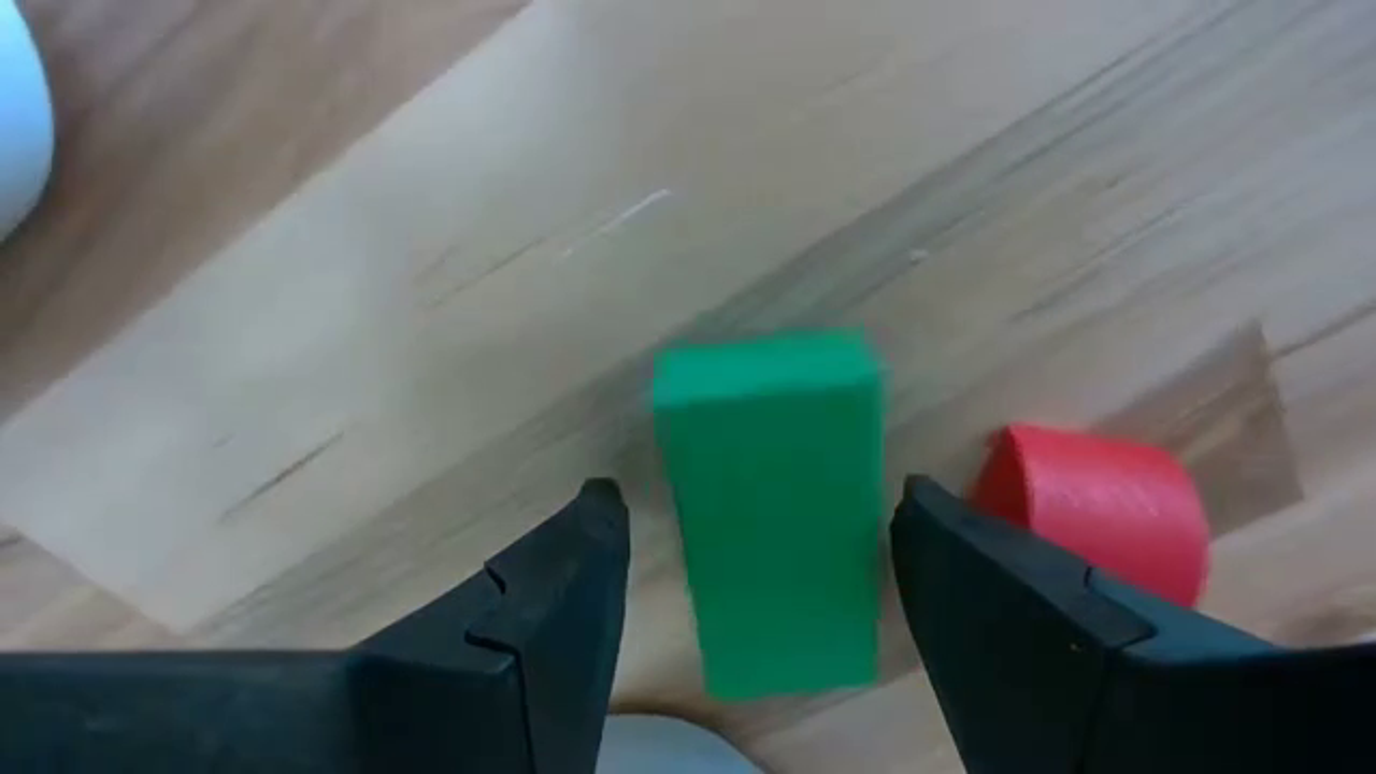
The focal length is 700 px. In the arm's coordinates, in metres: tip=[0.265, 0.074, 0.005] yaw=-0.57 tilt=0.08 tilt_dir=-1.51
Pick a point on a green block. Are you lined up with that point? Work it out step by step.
Green block: pixel (770, 400)
Going straight down, the gripper lands at: (759, 515)
Gap right in the image ≈ -0.001 m
Gap up in the image ≈ 0.026 m
Image right, in the arm's axes = (cos(yaw), sin(yaw)) = (cos(-0.57), sin(-0.57)) = (0.842, -0.540)
Image up, in the arm's axes = (-sin(yaw), cos(yaw)) = (0.540, 0.842)
Move = gap right × image right + gap up × image up = -0.001 × (0.842, -0.540) + 0.026 × (0.540, 0.842) = (0.013, 0.022) m
New position = tip + move = (0.265, 0.074) + (0.013, 0.022) = (0.278, 0.096) m
Distance to move = √(0.013² + 0.022²) = 0.026 m
Lined up (within 0.02 m)? 0.026 ≥ 0.02, so no
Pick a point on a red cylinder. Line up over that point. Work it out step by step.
Red cylinder: pixel (1101, 493)
Going straight down, the gripper lands at: (759, 515)
Gap right in the image ≈ 0.048 m
Gap up in the image ≈ 0.008 m
Image right, in the arm's axes = (cos(yaw), sin(yaw)) = (cos(-0.57), sin(-0.57)) = (0.842, -0.540)
Image up, in the arm's axes = (-sin(yaw), cos(yaw)) = (0.540, 0.842)
Move = gap right × image right + gap up × image up = 0.048 × (0.842, -0.540) + 0.008 × (0.540, 0.842) = (0.045, -0.019) m
New position = tip + move = (0.265, 0.074) + (0.045, -0.019) = (0.310, 0.055) m
Distance to move = √(0.045² + (-0.019)²) = 0.049 m
Lined up to begin with (within 0.02 m)? 0.049 ≥ 0.02, so no
